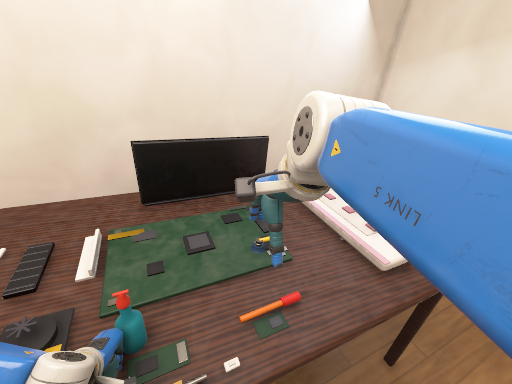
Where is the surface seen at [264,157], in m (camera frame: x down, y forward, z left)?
(-0.186, 1.241, -0.046)

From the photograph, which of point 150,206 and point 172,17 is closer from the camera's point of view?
point 150,206

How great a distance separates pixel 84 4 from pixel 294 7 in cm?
109.4

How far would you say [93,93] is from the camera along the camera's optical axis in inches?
46.08

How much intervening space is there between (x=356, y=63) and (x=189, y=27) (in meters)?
1.246

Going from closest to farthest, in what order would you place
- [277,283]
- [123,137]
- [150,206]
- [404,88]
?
[277,283]
[150,206]
[123,137]
[404,88]

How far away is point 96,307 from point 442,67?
2248 mm

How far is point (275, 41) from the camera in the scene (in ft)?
4.690

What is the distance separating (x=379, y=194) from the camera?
114mm

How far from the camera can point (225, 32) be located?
129.3 centimetres

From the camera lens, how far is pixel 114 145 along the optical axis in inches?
51.88

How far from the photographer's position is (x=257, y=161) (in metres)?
1.234

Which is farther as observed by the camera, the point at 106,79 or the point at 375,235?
the point at 106,79

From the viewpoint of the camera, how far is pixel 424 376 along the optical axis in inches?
48.09

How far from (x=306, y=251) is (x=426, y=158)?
0.850 m

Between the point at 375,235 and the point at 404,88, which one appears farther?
the point at 404,88

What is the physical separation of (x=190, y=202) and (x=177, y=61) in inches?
30.87

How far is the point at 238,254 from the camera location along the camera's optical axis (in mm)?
827

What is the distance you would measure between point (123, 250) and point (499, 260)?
36.25 inches

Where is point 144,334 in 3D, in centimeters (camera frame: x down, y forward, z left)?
(33.8, 54.6, 26.5)

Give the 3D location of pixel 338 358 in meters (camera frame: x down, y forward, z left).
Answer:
(0.915, 1.264, -0.453)

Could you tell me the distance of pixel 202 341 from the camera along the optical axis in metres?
0.573

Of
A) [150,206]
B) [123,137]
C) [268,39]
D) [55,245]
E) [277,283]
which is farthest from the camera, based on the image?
[268,39]
